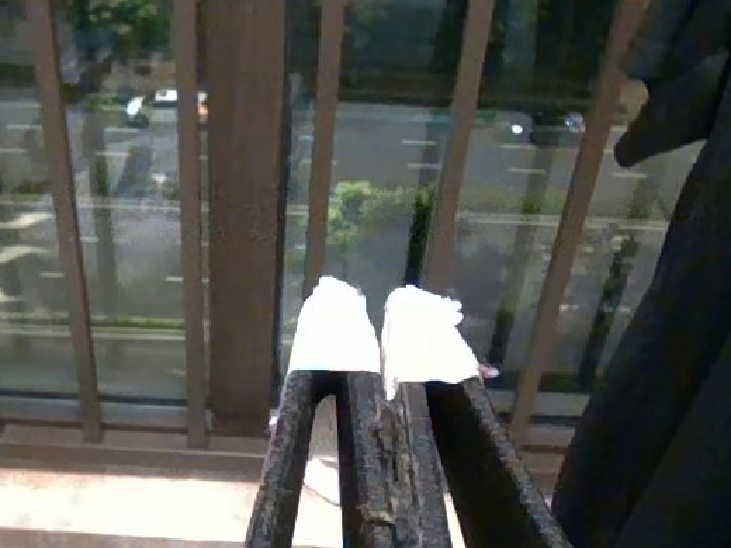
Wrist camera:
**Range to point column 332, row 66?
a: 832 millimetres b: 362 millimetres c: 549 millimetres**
a: 832 millimetres

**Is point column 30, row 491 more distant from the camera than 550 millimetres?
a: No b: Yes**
b: Yes

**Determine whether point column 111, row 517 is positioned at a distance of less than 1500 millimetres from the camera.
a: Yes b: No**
a: Yes

